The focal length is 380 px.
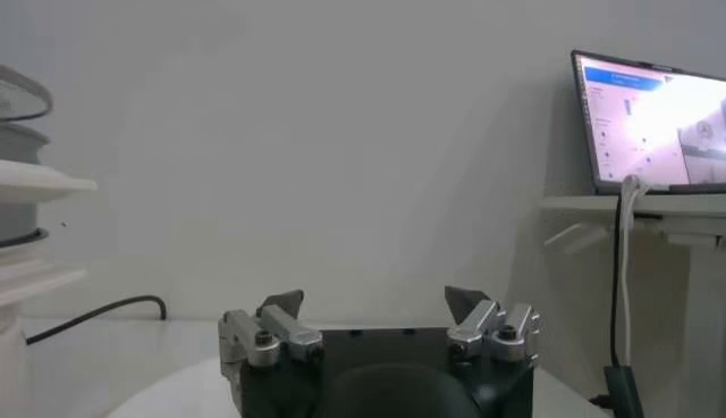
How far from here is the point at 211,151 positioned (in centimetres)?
52.8

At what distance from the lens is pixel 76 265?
0.510 m

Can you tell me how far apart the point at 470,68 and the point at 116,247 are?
0.586 metres

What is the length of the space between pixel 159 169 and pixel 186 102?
10.1 centimetres

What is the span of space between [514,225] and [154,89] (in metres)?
0.573

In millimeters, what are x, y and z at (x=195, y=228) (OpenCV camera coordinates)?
(-243, 19, 532)

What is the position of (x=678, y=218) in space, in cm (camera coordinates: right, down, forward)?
(38.7, 0.4, 45.6)

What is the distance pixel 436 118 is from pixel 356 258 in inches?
9.75

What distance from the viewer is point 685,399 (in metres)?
0.466

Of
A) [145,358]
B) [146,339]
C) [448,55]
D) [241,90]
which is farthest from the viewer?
[448,55]

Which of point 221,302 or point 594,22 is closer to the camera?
point 221,302

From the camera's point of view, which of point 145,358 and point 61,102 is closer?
point 145,358

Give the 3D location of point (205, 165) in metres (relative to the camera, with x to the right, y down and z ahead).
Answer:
(-0.227, -0.071, 0.528)

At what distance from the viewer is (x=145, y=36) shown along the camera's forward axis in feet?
1.660

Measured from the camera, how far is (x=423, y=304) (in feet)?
1.929

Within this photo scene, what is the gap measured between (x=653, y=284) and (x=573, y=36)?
0.434m

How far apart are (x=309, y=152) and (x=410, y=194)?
0.165 metres

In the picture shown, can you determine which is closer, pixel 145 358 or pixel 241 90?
pixel 145 358

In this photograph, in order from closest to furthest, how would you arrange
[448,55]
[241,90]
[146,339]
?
1. [146,339]
2. [241,90]
3. [448,55]

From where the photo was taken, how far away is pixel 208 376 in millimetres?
345

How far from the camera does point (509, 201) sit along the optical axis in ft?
1.980

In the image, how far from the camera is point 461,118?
0.586 metres

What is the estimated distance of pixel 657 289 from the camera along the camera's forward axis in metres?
0.618
